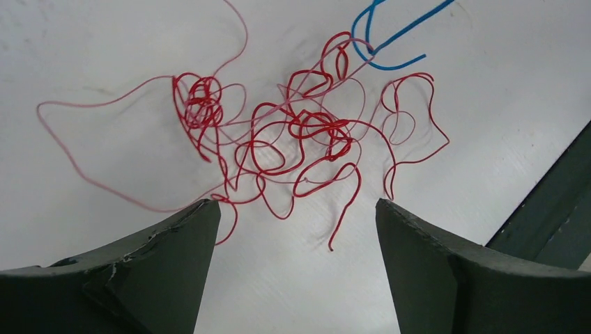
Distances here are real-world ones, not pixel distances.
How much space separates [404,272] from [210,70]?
0.778 ft

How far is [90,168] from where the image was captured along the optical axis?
24.8cm

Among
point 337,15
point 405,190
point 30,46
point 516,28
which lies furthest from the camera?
point 516,28

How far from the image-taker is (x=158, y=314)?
8.8 centimetres

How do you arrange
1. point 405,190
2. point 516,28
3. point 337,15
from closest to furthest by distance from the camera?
point 337,15 < point 405,190 < point 516,28

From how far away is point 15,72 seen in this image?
234mm

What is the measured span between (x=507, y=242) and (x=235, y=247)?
0.323 meters

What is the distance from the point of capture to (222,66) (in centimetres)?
27.4

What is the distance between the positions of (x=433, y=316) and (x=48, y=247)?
0.289m

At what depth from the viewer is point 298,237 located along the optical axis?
0.969 feet

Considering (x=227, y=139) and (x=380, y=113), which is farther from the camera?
(x=380, y=113)

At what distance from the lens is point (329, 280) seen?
0.305 metres

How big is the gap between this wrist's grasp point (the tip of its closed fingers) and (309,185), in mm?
148

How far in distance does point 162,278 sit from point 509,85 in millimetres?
421

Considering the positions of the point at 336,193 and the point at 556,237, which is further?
the point at 556,237

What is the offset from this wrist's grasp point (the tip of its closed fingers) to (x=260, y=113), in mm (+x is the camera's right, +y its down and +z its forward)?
(-36, -71, 134)

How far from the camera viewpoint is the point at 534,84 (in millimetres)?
370

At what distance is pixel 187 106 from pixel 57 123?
10.2 centimetres

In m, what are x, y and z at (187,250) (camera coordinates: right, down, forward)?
(-0.041, 0.029, 0.109)

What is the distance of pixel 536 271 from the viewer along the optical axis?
6.3 centimetres

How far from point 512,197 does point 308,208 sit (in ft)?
0.849

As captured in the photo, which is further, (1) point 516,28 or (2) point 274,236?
(1) point 516,28

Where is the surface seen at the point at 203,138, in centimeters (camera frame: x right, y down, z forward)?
(-8.7, -2.8, 27.1)

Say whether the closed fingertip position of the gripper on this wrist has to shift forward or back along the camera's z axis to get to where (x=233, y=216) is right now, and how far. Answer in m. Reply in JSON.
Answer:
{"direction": "forward", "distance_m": 0.130}

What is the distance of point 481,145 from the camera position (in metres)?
0.350

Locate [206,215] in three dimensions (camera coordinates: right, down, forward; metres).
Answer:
(-0.040, 0.020, 0.131)

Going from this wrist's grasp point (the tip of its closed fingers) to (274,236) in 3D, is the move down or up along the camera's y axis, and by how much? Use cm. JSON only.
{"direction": "down", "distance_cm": 4.5}
